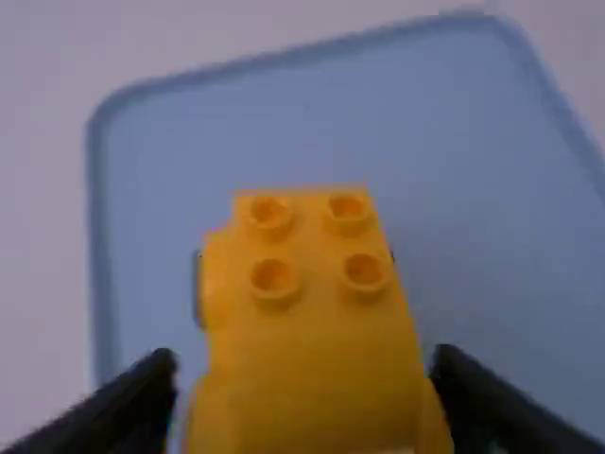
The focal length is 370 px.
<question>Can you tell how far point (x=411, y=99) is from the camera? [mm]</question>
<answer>Roughly 227 millimetres from the viewpoint.</answer>
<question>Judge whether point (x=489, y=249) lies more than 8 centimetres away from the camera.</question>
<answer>Yes</answer>
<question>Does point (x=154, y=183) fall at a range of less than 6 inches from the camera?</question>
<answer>No</answer>
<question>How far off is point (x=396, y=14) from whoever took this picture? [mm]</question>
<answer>Around 253 millimetres.</answer>
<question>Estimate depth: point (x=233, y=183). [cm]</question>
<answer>Point (x=233, y=183) sits about 21.2 centimetres away.</answer>
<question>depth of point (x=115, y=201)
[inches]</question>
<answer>Somewhere near 8.3 inches.</answer>
